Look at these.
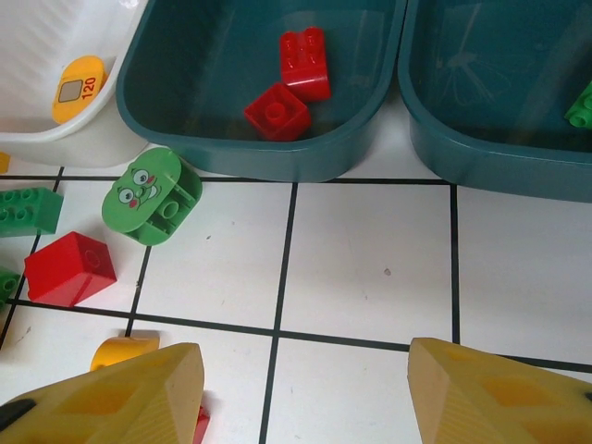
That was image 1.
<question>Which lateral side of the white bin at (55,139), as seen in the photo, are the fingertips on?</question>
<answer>Right.</answer>
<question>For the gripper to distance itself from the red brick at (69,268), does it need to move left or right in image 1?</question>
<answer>Right.</answer>
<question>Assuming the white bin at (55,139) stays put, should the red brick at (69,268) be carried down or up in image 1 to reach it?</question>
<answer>Up.</answer>
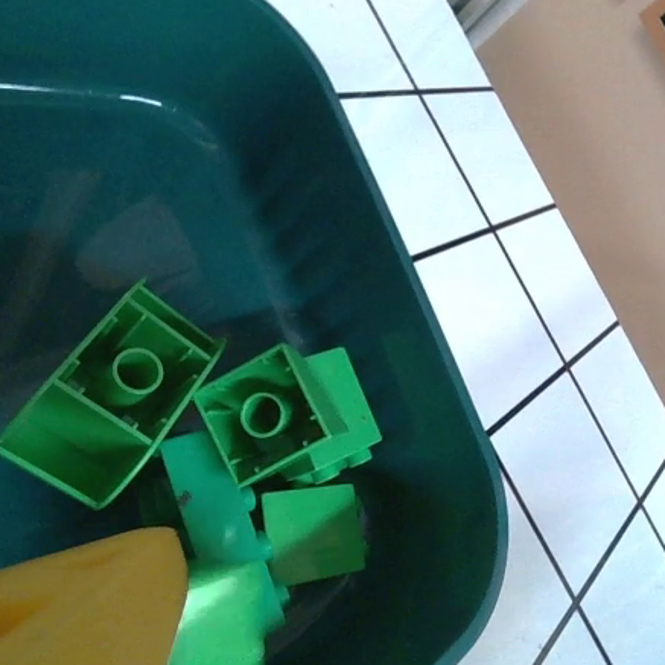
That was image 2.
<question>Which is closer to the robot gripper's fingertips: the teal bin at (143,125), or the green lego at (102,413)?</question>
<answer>The green lego.</answer>
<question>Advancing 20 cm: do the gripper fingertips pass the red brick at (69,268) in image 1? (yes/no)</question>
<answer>Yes.</answer>
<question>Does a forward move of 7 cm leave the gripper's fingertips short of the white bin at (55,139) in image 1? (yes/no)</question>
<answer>Yes.</answer>
